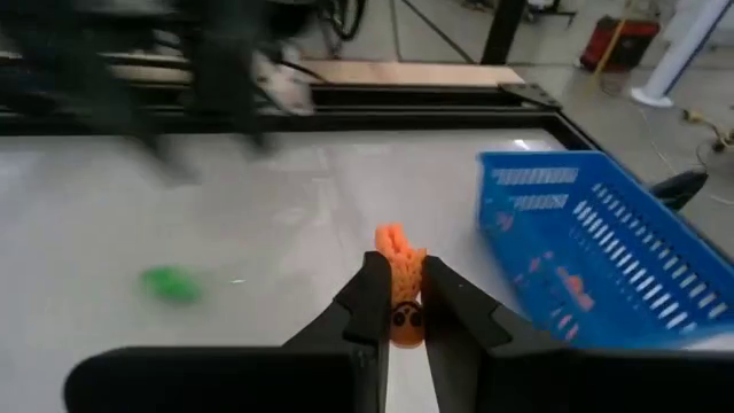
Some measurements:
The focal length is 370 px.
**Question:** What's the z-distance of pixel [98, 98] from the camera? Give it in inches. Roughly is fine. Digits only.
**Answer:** 6

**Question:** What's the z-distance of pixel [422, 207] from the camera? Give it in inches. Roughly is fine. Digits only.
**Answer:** 12

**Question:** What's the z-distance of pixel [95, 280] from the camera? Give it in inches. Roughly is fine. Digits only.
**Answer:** 9

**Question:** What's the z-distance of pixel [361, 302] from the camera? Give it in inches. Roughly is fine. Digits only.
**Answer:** 3

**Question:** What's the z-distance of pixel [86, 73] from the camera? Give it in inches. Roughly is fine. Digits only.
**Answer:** 6

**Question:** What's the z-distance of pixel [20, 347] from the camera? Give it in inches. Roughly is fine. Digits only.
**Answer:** 8

